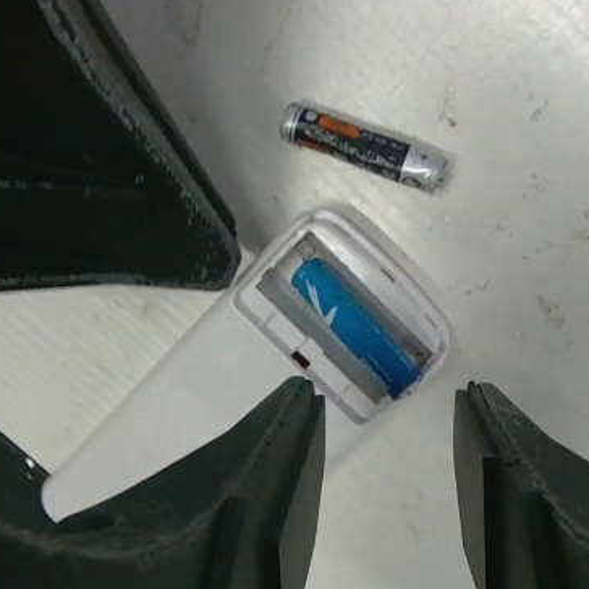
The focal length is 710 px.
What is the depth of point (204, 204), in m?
0.159
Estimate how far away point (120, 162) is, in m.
0.142
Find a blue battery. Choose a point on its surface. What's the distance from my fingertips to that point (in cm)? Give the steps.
Where the fingertips would meet: at (386, 391), depth ≈ 14.9 cm
Blue battery: at (351, 321), depth ≈ 18.0 cm
Ahead = object depth − fingertip depth = 18.0 − 14.9 = 3.1 cm
Right of the fingertips ≈ -0.9 cm
Down from the fingertips ≈ -1.4 cm
Distance = √(ahead² + right² + down²) = √(3.1² + (-0.9)² + (-1.4)²) = 3.5 cm
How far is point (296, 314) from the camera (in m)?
0.185
